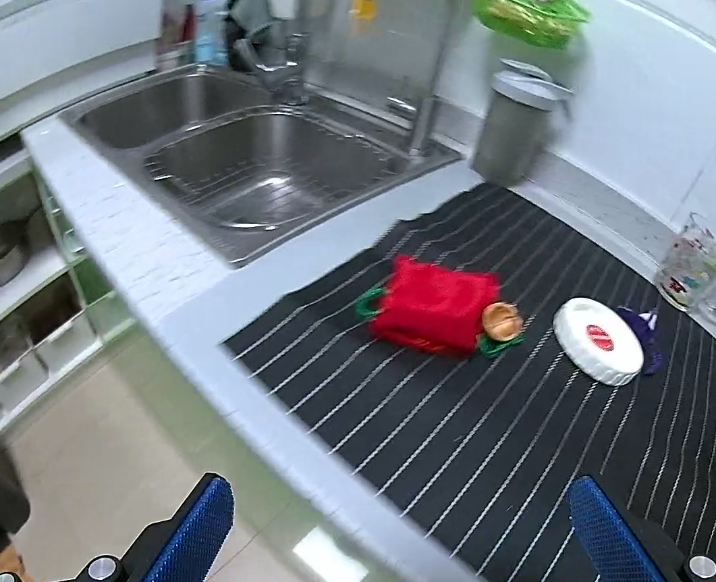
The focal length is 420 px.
pixel [71, 387] depth value: 43 inches
less depth (pixel [612, 235] vs pixel [330, 127]): pixel [612, 235]
the purple wrapper/pixel [589, 147] closer to camera: the purple wrapper
the grey canister camera depth: 19 inches
pixel [216, 537] or the red sticker farther away: the red sticker
